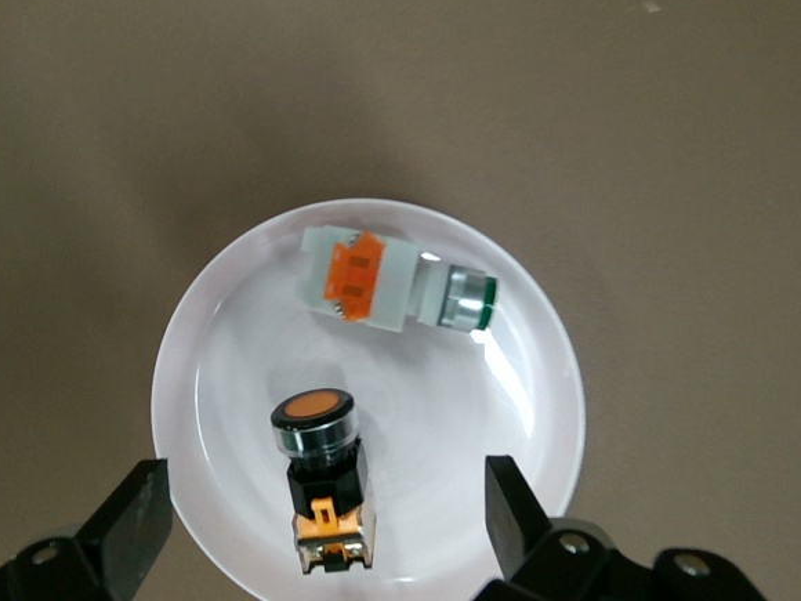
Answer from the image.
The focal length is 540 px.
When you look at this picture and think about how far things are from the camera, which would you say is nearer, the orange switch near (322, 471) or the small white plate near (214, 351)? orange switch
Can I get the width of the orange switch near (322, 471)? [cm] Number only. 3.2
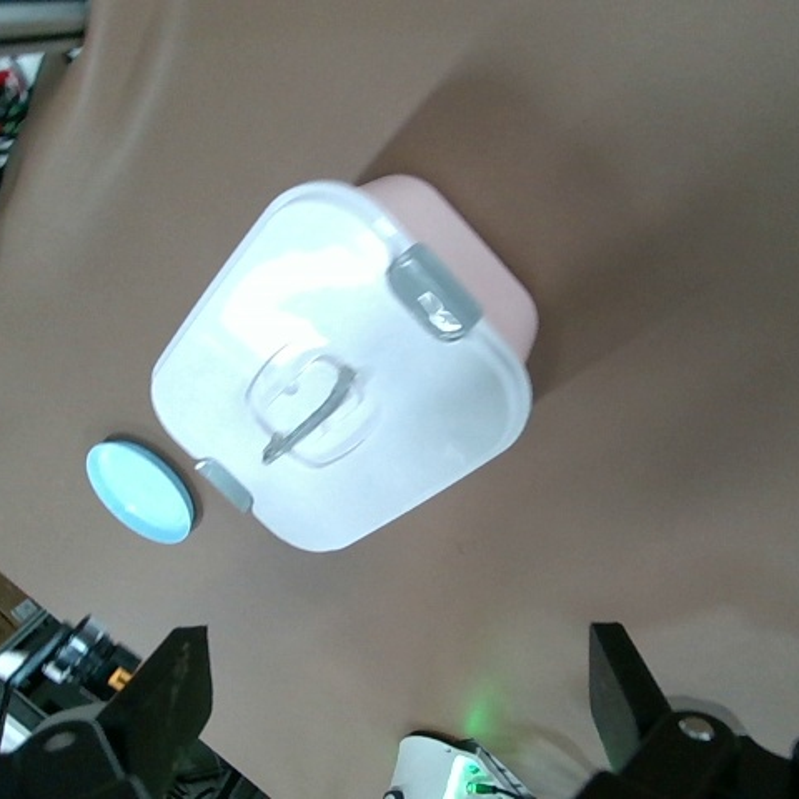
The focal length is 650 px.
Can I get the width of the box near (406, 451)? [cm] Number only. 32.9
